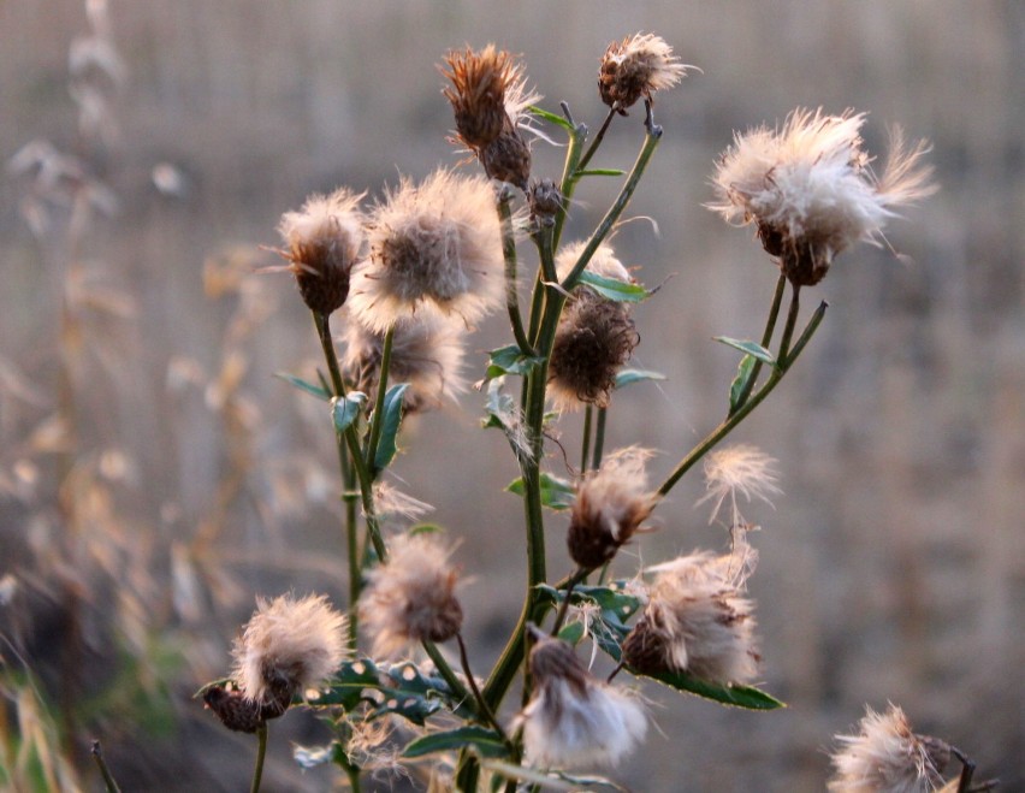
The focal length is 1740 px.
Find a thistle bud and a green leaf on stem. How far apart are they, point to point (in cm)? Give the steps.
Thistle bud: pixel (324, 247), depth ≈ 28.8 cm
Green leaf on stem: pixel (716, 691), depth ≈ 28.5 cm
Gap in the image plane ≈ 9.7 cm
Depth gap = 28.8 - 28.5 = 0.3 cm
Straight-line distance = sqrt(gap in the image plane^2 + depth gap^2) = sqrt(9.7^2 + 0.3^2) = 9.7 cm
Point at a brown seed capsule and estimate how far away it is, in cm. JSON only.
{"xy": [590, 349], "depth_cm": 30.7}
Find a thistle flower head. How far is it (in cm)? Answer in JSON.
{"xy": [815, 188], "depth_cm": 28.4}
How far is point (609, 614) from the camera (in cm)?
29.8
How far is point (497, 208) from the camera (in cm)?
28.9
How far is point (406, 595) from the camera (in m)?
0.262
